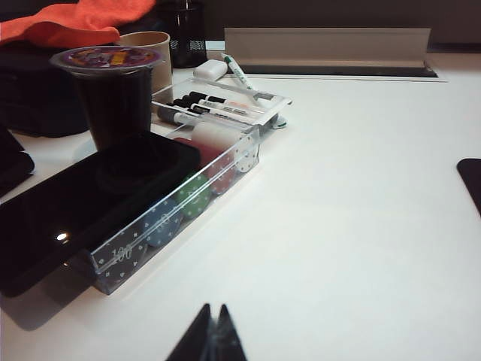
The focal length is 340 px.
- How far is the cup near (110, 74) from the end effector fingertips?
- 9.5 in
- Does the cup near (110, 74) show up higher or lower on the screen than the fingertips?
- higher
